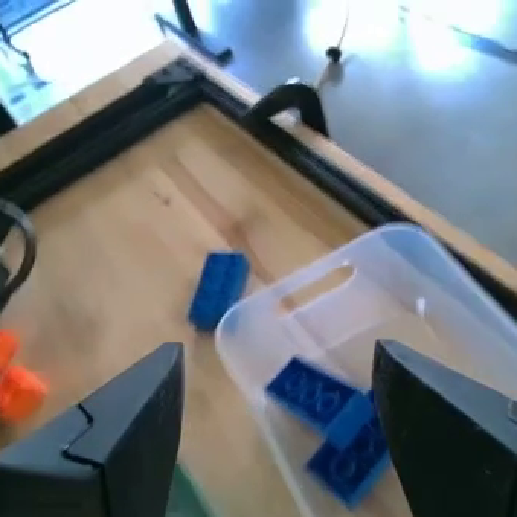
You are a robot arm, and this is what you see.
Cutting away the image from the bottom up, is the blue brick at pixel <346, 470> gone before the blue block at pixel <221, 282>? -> yes
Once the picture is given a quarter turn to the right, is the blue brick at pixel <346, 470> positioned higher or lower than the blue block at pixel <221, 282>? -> lower
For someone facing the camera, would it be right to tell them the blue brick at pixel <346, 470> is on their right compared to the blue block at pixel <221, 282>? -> no
